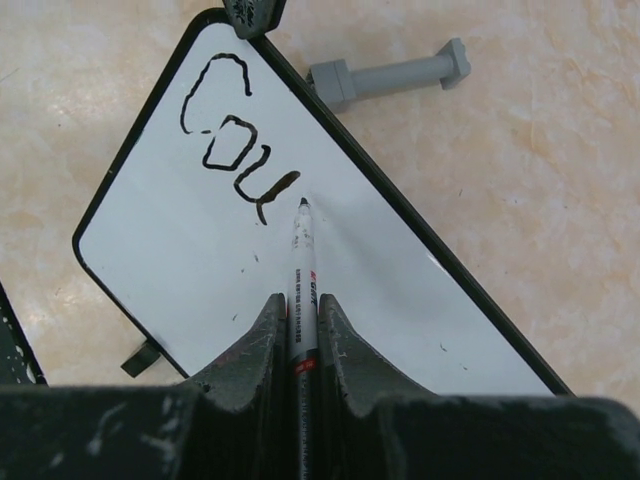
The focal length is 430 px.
Calculate the distance from the whiteboard at x=194, y=270 to the white marker at x=302, y=275. I need it in m. Round it. 0.12 m
How far from the camera would you say the white marker at x=302, y=275 is, in m? Round it. 0.14 m
Estimate the camera's range to pixel x=76, y=53. I need it in m. Round it. 0.32 m
What's the depth of the whiteboard at x=194, y=270 in this frame, in m? Round it. 0.25 m
How far is pixel x=76, y=53 to pixel x=103, y=258, in m? Round it. 0.16 m
Is pixel x=293, y=339 farther from the camera than pixel x=103, y=258, or is it the other way around? pixel x=103, y=258
Let me know how far beyond pixel x=410, y=265 pixel x=71, y=322 sits along the viewing direction. I need it in m. Round it. 0.12 m
distance camera pixel x=414, y=67
I need it in m. Round it. 0.36 m
